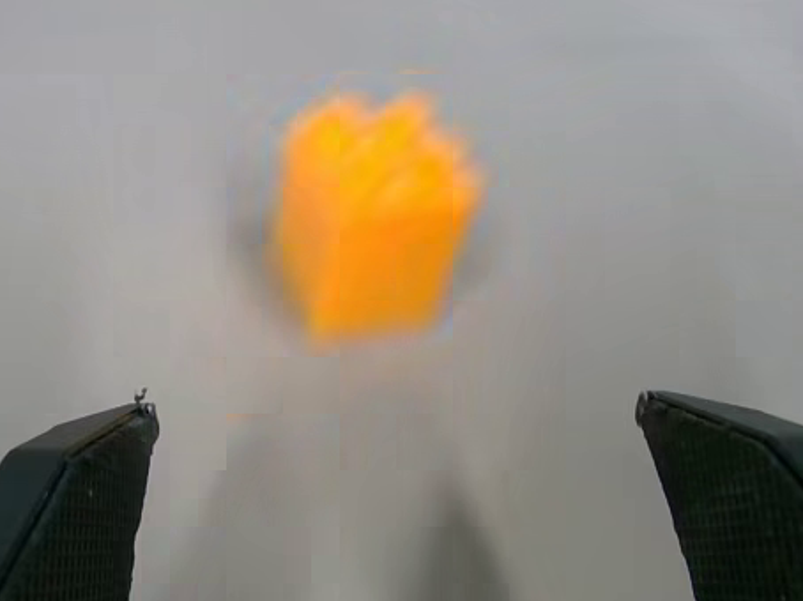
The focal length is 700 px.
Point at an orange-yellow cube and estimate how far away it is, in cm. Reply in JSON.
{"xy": [381, 191], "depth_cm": 13.9}
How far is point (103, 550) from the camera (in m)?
0.078
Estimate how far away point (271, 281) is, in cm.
17.6
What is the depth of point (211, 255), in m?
0.179
